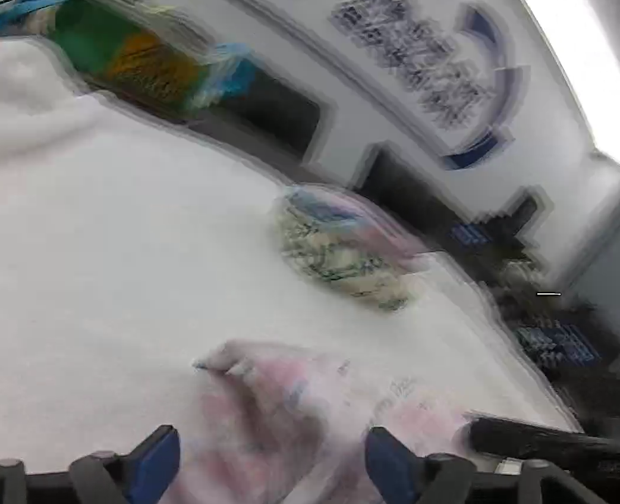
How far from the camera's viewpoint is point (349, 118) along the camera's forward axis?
301.7 centimetres

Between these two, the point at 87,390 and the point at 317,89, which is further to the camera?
the point at 317,89

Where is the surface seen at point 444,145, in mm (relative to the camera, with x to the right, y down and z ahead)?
(1071, -877, 3389)

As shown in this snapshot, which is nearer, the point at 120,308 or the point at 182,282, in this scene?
the point at 120,308

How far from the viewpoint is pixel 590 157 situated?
4030mm

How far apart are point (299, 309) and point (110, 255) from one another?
17.2 cm

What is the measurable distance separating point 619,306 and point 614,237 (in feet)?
2.43

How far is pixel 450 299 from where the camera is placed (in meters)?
0.88

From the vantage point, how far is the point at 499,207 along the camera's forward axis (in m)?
4.00

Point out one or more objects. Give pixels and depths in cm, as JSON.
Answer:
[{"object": "white-covered table", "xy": [7, 269], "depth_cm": 19.4}]

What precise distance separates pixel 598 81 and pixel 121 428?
455.9 centimetres

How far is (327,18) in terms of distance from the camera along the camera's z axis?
8.339ft

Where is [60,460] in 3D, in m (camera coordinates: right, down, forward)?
(-0.093, 0.075, 0.134)

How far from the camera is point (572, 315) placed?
2473 millimetres

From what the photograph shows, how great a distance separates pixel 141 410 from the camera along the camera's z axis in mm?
182

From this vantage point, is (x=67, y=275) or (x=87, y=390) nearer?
(x=87, y=390)

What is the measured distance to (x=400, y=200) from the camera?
6.431 ft

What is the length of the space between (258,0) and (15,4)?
2.15 m
